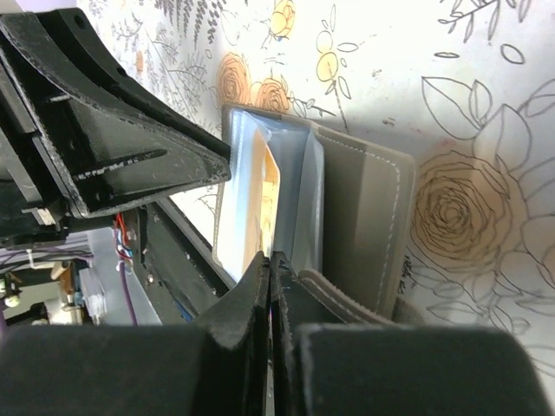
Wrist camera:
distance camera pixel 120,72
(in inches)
8.2 inches

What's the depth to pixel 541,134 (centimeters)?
9.6 centimeters

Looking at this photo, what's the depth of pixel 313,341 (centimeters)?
3.3 centimeters

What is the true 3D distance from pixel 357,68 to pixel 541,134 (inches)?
2.7 inches

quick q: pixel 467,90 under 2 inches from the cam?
no

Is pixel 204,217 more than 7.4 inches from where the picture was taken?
yes

